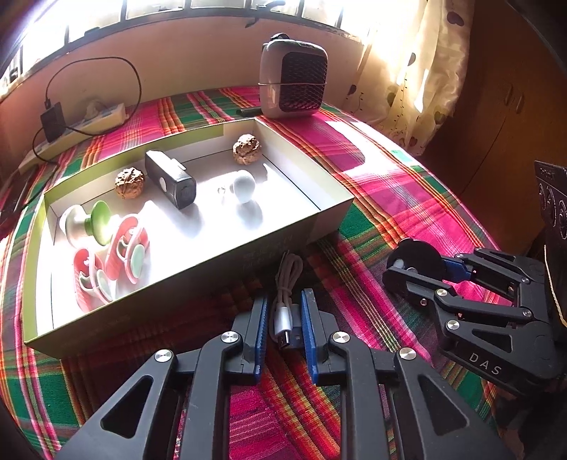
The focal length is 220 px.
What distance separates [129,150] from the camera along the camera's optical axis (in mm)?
149

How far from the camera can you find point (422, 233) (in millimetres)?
190

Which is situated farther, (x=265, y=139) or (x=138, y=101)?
(x=138, y=101)

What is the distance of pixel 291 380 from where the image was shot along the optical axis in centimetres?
10.1

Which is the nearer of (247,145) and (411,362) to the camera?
(411,362)

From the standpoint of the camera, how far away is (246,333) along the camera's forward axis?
0.082 meters

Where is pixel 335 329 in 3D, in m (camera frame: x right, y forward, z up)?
(0.022, 0.085, -0.038)

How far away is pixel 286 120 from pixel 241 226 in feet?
0.767

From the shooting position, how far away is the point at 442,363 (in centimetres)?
11.0

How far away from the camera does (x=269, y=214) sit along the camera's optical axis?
0.171 meters

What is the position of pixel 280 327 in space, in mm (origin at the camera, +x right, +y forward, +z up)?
(-2, 107, -45)

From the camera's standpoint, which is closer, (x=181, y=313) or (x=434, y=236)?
(x=181, y=313)

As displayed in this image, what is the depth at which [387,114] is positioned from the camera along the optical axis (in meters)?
0.570

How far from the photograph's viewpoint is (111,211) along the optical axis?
5.74 inches

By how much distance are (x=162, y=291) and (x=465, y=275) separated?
19.4 centimetres

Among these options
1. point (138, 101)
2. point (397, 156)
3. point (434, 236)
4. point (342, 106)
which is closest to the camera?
point (434, 236)

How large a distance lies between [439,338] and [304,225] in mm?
103

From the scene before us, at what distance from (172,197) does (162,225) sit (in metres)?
0.023

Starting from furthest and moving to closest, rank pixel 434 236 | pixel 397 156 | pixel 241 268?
1. pixel 397 156
2. pixel 434 236
3. pixel 241 268

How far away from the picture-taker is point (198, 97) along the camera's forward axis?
357 mm

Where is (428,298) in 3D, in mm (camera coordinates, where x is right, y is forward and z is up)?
(87, 107, -35)

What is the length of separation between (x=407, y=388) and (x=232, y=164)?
0.217 m

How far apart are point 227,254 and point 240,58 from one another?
1.685 ft
